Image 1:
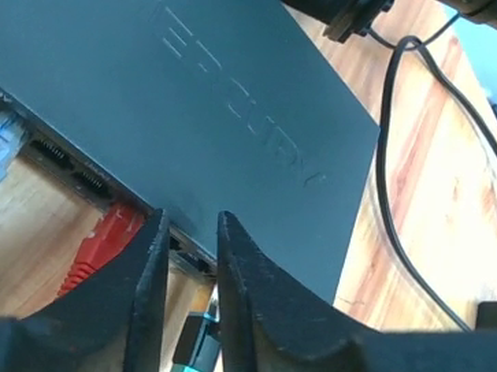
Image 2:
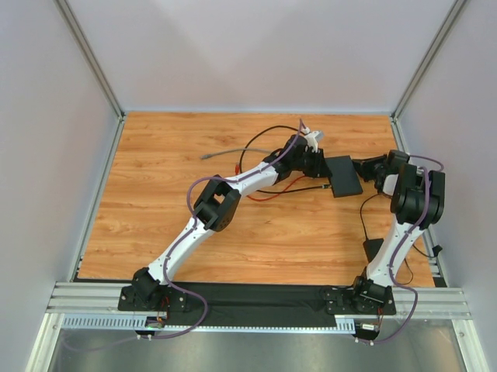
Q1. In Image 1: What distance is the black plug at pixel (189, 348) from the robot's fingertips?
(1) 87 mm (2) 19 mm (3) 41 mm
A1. (3)

